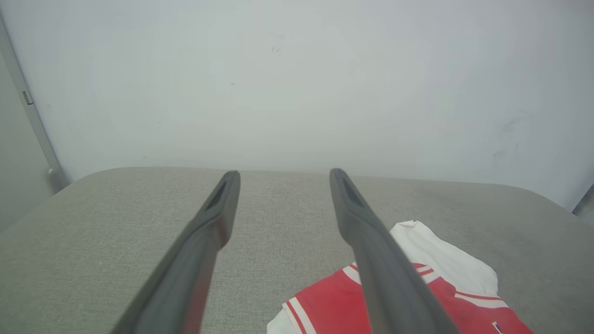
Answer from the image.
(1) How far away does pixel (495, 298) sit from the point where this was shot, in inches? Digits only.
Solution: 10.2
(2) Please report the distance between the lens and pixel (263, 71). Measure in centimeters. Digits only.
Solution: 58.9
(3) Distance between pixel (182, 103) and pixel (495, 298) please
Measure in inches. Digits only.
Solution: 28.8
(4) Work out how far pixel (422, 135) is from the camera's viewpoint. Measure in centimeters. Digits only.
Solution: 69.4
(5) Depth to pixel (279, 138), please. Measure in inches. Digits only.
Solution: 26.4
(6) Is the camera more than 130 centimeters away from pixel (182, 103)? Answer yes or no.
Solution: no
